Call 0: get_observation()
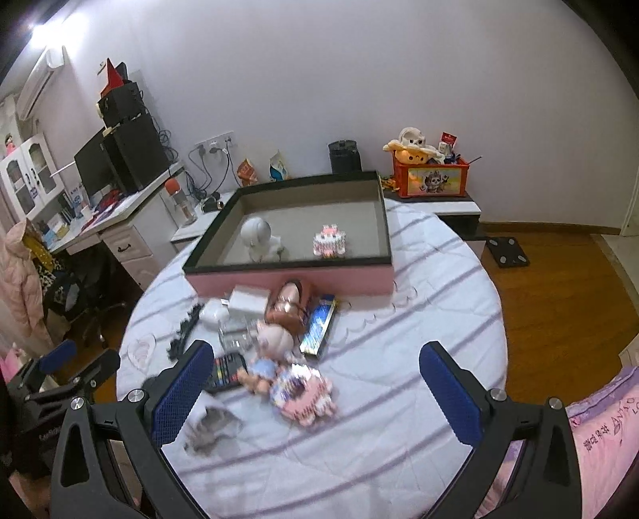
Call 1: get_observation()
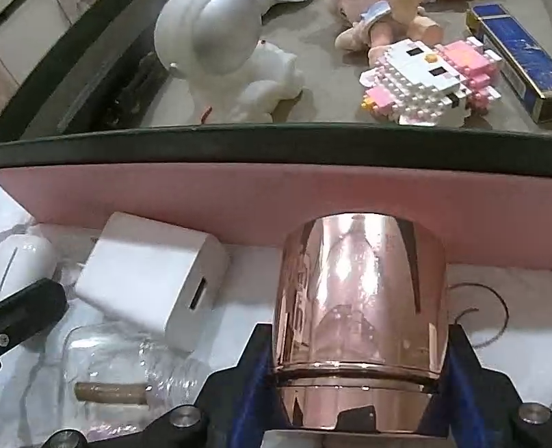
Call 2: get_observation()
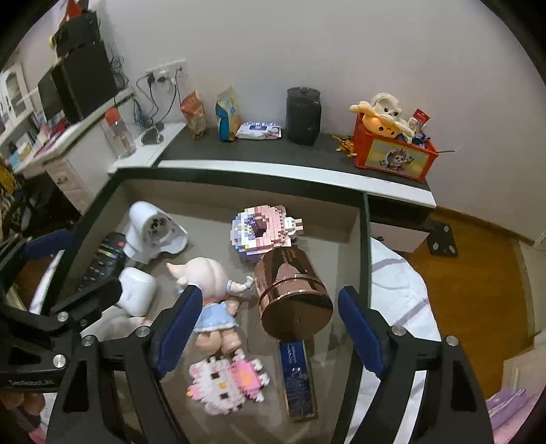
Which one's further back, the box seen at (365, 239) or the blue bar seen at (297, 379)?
The box is further.
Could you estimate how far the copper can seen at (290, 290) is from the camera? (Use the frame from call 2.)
About 110 mm.
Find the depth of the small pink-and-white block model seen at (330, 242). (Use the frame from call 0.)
327 mm or so.
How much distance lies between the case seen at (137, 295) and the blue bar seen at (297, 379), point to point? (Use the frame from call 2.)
Just about 146 mm.
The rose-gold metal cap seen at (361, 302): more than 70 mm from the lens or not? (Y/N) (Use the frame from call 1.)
Y.
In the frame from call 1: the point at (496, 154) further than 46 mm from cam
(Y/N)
Y.
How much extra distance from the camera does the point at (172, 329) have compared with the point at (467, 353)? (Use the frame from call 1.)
40 mm, approximately.
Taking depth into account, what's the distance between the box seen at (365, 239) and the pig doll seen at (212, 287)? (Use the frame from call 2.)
Close to 116 mm.
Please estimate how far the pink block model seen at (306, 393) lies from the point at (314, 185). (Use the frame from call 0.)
Close to 362 mm.
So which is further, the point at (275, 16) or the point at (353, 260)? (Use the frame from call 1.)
Farther: the point at (275, 16)
